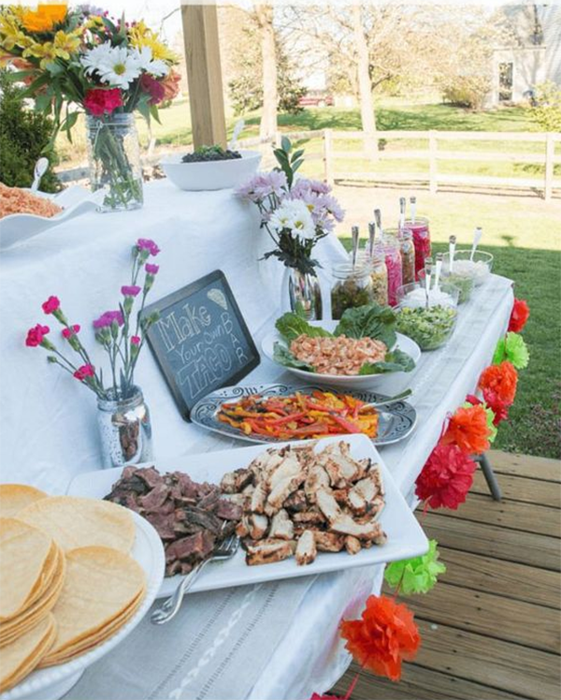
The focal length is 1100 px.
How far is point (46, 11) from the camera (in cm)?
164.4
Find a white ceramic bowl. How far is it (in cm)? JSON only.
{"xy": [338, 379], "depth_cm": 175.1}
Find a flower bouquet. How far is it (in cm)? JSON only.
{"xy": [122, 360], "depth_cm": 157.9}
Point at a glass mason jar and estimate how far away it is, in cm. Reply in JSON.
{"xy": [115, 161], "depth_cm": 186.6}
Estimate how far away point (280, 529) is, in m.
1.351
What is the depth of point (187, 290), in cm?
185.8
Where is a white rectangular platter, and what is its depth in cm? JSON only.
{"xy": [279, 570], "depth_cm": 130.5}
